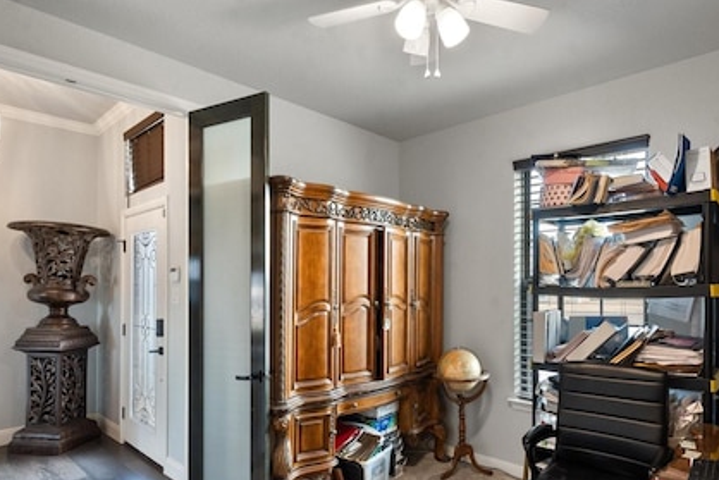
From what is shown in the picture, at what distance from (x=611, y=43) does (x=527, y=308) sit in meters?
1.80

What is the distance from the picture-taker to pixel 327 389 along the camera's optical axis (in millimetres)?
2875

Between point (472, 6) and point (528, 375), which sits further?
point (528, 375)

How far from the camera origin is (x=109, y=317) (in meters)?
4.69

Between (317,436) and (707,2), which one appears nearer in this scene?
(707,2)

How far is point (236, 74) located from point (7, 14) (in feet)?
3.67

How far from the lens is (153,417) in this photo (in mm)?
3758

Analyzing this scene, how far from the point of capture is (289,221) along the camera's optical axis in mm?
2811

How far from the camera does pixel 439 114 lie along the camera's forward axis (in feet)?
12.0

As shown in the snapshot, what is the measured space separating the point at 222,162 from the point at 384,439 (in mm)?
2159

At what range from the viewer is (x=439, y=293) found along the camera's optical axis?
12.5ft

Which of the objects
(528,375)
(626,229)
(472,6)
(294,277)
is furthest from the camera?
(528,375)

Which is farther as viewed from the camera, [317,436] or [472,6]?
[317,436]

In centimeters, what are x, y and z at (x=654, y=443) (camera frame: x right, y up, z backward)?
(140, -96, -204)

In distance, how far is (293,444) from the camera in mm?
2672

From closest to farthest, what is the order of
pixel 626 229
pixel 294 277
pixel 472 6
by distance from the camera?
pixel 472 6 < pixel 626 229 < pixel 294 277

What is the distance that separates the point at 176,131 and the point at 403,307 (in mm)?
2060

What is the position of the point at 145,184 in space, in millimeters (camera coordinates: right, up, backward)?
(-1763, 436, -4063)

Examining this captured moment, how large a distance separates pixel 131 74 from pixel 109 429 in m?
3.43

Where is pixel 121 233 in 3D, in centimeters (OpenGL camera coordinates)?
(-217, 4, -446)

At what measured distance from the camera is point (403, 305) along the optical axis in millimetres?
3488

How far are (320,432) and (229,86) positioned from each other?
2.28 meters

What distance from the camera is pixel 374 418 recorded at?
3249 millimetres
